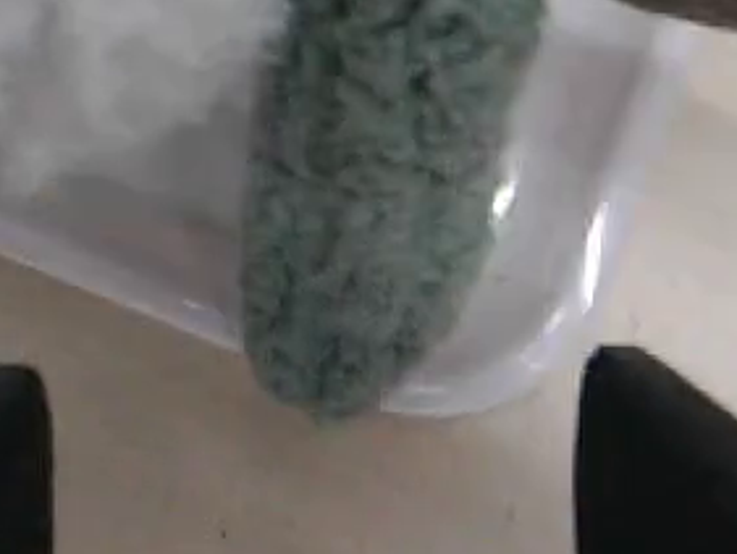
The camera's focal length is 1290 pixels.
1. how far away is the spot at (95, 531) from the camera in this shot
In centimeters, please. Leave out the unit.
23.9
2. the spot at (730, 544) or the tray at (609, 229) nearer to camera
spot at (730, 544)
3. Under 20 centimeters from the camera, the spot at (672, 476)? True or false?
true
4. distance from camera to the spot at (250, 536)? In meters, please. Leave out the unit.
0.240
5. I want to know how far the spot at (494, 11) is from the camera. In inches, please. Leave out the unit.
4.4
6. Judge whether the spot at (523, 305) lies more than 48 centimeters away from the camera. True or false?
false
